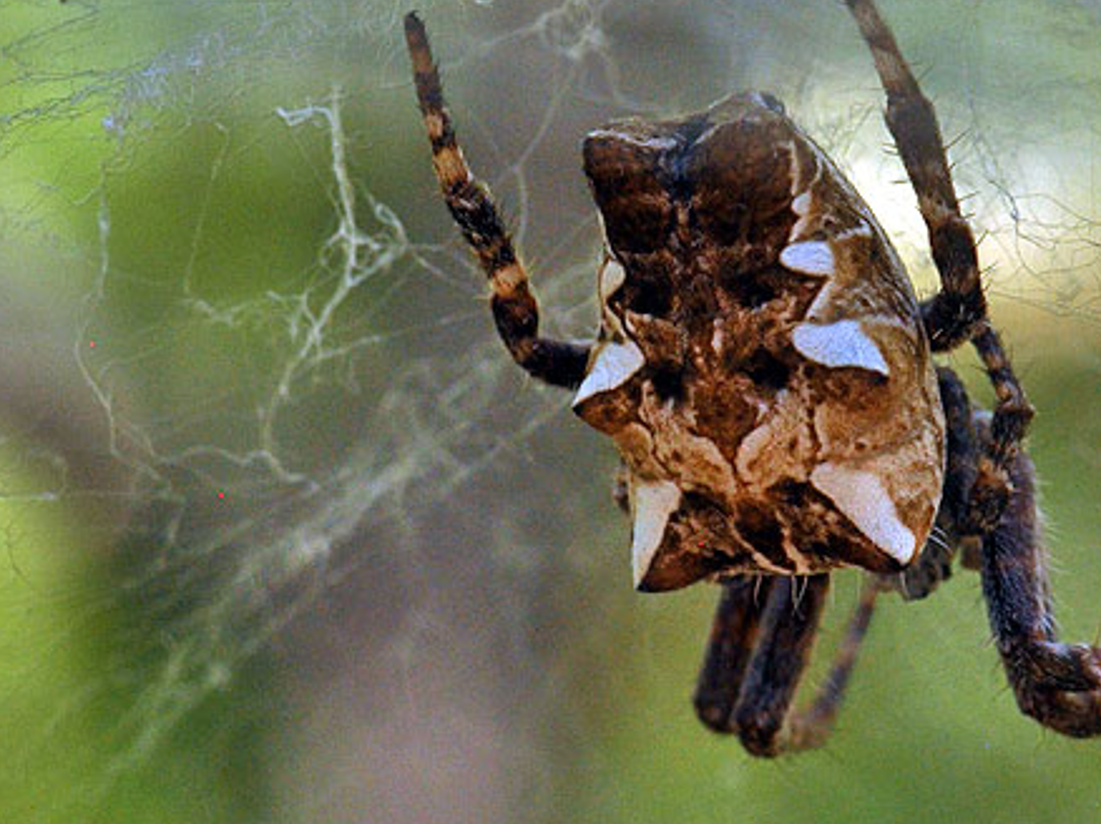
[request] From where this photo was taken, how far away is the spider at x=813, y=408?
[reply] 4.2 centimetres.
